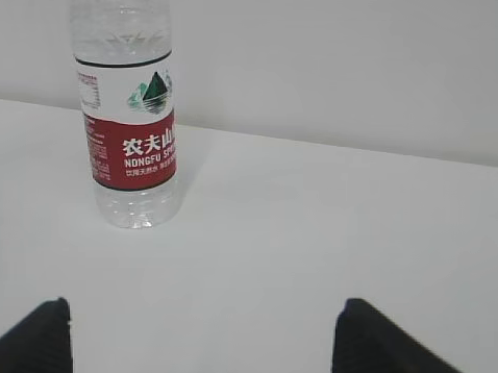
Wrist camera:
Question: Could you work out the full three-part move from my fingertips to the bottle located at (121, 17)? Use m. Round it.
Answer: 0.04 m left, 0.05 m up, 0.23 m forward.

